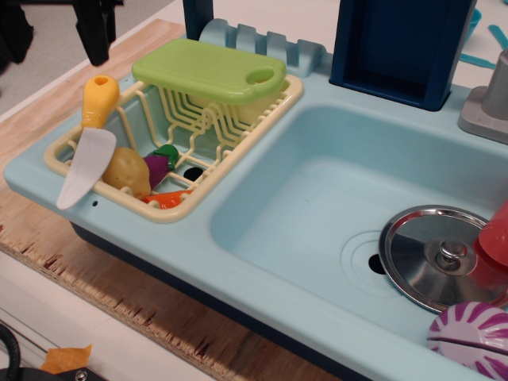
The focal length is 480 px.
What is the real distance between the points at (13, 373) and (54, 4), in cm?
21.2
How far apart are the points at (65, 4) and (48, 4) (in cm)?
1.1
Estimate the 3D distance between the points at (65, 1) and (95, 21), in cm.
2.2
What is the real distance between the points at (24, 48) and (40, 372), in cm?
20.3
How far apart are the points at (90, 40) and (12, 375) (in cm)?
19.8
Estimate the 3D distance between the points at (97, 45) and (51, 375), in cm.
19.4
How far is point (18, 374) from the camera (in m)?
0.265
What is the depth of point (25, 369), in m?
0.267
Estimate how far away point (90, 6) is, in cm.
27.3
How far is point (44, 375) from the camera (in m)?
0.264
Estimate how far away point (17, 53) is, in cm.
31.0
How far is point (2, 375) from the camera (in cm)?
26.5
